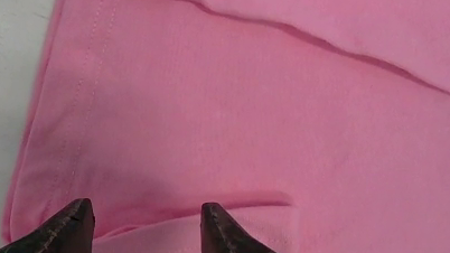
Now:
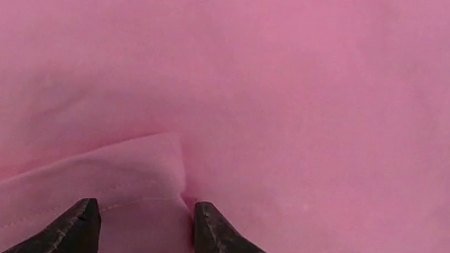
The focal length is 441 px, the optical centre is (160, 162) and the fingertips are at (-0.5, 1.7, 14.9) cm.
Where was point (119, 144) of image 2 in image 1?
[255, 209]
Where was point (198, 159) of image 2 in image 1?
[307, 228]
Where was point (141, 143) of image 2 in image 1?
[270, 214]
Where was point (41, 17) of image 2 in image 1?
[209, 91]
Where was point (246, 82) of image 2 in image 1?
[353, 175]
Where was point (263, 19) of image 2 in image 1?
[375, 132]
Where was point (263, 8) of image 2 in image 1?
[377, 124]
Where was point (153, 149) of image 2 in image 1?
[279, 220]
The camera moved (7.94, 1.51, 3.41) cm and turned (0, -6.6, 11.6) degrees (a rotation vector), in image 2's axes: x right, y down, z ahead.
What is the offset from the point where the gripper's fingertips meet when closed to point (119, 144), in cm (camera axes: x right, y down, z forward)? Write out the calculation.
In image 1: (255, 209)
Lens distortion: small
Without the rotation = (255, 209) rotated by (0, 6.6, -11.6) degrees = (317, 185)
Disparity in x = 317 - 119 = 198 px
Pixels from centre = 317 - 160 = 157 px
Depth = (focal length * move right - pixels from centre * move ahead) / disparity = (441 * 7.94 - 157 * 3.41) / 198 = (3501.54 - 535.37) / 198 = 2966.17 / 198 = 15.0 cm
Right of the camera = (x - centre x) * depth / focal length = (119 - 160) * 15.0 / 441 = -1.4 cm
Down from the camera = (y - centre y) * depth / focal length = (144 - 162) * 15.0 / 441 = -0.6 cm
Offset = (right, down, depth) - fingertips = (-1.4, -0.6, 15.0) - (-0.5, 1.7, 14.9) = (-0.9, -2.3, 0.1) cm
Between the fingers? no
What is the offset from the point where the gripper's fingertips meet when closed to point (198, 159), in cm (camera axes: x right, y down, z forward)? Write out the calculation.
In image 1: (307, 228)
Lens distortion: small
Without the rotation = (307, 228) rotated by (0, 6.6, -11.6) degrees = (377, 194)
Disparity in x = 377 - 198 = 179 px
Pixels from centre = 377 - 160 = 217 px
Depth = (focal length * move right - pixels from centre * move ahead) / disparity = (441 * 7.94 - 217 * 3.41) / 179 = (3501.54 - 739.97) / 179 = 2761.57 / 179 = 15.4 cm
Right of the camera = (x - centre x) * depth / focal length = (198 - 160) * 15.4 / 441 = 1.3 cm
Down from the camera = (y - centre y) * depth / focal length = (159 - 162) * 15.4 / 441 = -0.1 cm
Offset = (right, down, depth) - fingertips = (1.3, -0.1, 15.4) - (-0.5, 1.7, 14.9) = (1.8, -1.8, 0.5) cm
Between the fingers? no
